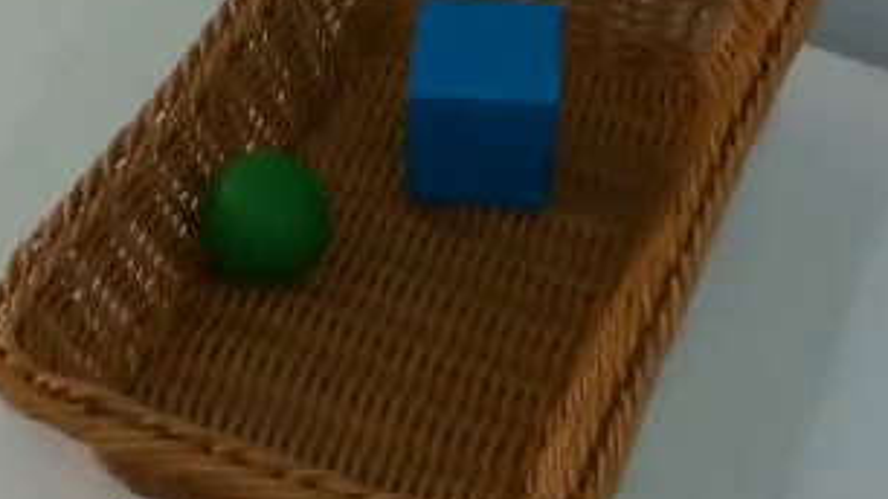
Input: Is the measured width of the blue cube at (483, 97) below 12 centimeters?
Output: yes
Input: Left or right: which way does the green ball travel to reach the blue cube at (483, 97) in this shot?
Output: right
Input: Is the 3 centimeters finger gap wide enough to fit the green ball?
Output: no
